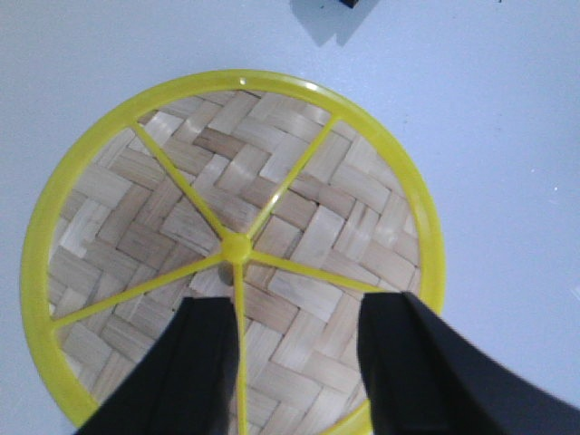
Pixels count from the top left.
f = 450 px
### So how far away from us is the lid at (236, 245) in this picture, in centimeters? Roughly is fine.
About 21 centimeters

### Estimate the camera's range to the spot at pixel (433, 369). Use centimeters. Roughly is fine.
About 8 centimeters

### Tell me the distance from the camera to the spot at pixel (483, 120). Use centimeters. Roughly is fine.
About 42 centimeters

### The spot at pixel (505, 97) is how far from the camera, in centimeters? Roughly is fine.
About 42 centimeters

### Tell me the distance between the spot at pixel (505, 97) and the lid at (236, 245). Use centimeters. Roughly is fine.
About 34 centimeters

